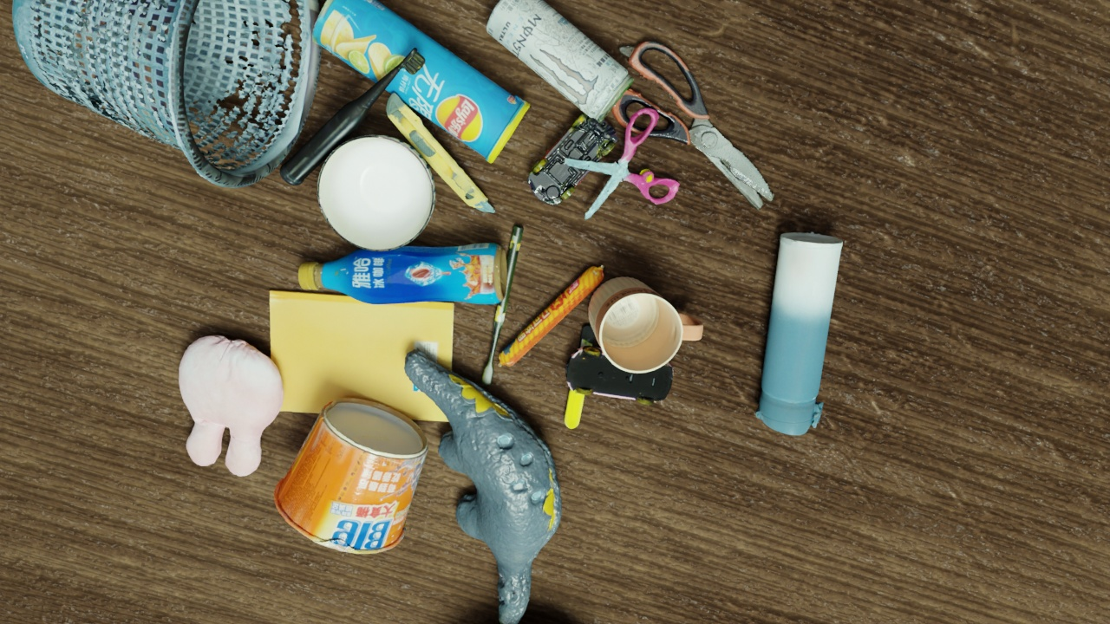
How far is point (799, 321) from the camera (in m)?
0.83
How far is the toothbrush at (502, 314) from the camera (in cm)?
88.5
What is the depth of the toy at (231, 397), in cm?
89.5
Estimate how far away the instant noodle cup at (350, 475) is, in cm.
86.4
